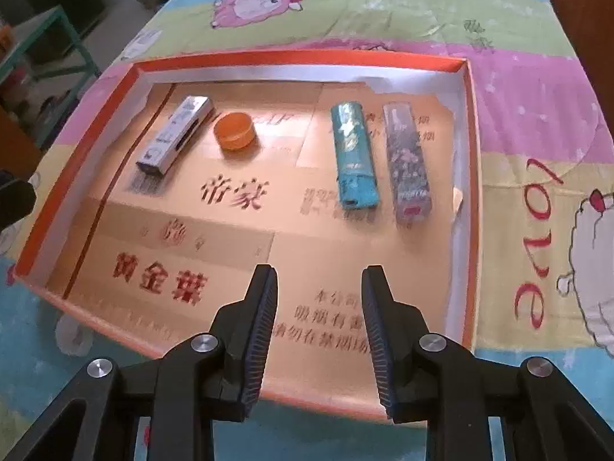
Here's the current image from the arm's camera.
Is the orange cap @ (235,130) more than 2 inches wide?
nope
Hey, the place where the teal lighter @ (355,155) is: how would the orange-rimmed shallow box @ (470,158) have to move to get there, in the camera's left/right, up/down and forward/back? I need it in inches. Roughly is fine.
left 3 inches; up 0 inches; forward 1 inch
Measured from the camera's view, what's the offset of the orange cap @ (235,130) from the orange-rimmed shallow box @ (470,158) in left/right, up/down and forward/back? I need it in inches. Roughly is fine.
left 6 inches; up 1 inch; forward 2 inches
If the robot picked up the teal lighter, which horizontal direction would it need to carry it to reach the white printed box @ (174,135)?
left
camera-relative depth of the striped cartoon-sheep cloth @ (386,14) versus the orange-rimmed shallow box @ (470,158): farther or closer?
farther
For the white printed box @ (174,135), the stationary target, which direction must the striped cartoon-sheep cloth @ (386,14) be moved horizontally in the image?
left
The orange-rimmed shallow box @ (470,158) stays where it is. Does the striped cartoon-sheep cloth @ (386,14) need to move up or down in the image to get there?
down
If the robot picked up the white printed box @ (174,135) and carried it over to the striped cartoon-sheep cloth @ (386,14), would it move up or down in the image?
up
